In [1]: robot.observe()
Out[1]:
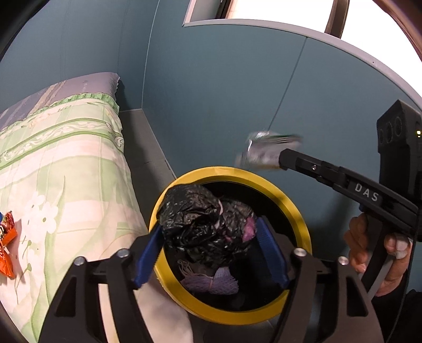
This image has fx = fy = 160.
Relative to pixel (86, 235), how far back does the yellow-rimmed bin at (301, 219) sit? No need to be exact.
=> 10 cm
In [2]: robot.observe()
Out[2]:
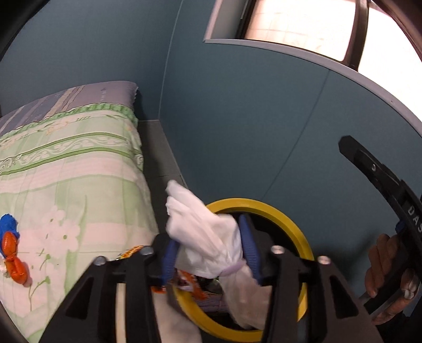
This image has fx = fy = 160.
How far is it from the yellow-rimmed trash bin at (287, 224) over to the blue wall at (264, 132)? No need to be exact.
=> 26 cm
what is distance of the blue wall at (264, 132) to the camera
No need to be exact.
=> 43 cm
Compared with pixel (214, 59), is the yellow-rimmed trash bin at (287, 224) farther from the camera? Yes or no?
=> no
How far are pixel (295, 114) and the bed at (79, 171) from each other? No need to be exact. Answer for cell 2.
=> 52 cm
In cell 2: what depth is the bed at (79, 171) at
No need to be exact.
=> 28 cm
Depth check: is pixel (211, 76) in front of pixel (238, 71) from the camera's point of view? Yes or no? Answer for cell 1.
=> no
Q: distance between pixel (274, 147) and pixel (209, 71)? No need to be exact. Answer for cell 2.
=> 49 cm
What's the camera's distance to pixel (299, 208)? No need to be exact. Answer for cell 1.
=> 34 cm
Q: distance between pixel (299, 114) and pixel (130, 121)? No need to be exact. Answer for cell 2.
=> 60 cm
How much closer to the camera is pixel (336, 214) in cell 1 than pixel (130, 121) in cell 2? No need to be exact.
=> 32 cm
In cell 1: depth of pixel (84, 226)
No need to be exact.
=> 18 cm
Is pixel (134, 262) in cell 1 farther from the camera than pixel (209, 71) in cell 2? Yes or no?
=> no
